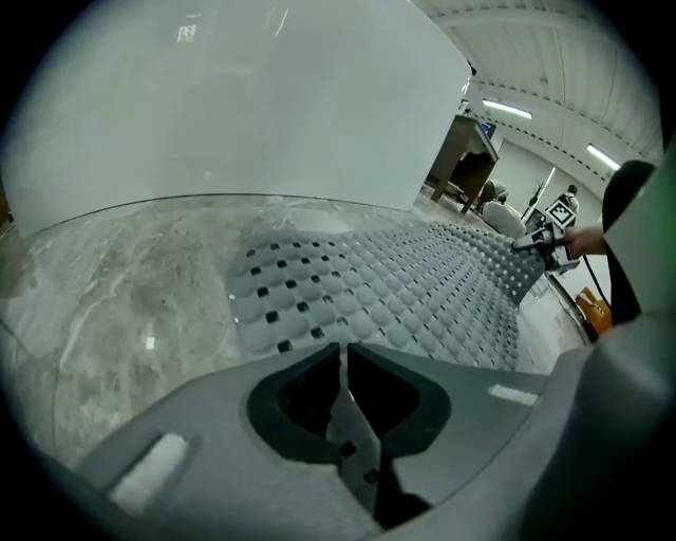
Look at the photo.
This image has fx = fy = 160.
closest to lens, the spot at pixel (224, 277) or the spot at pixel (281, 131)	spot at pixel (224, 277)
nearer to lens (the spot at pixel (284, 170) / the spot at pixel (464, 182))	spot at pixel (284, 170)
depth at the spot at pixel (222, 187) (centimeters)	26.6
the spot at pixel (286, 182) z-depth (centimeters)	32.3
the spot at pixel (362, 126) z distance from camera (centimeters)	29.4
